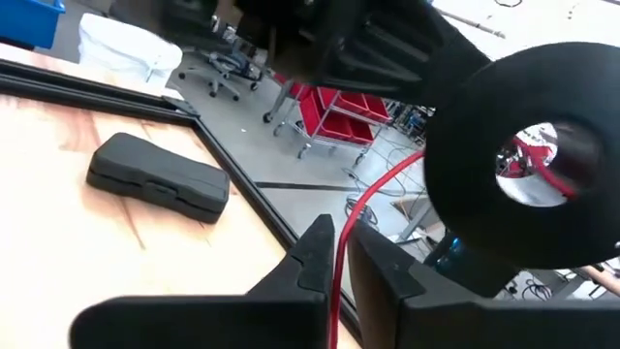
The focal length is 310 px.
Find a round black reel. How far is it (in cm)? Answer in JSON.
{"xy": [552, 83], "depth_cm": 8.5}
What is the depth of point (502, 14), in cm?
394.5
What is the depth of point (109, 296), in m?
0.26
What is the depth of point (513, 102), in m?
0.09
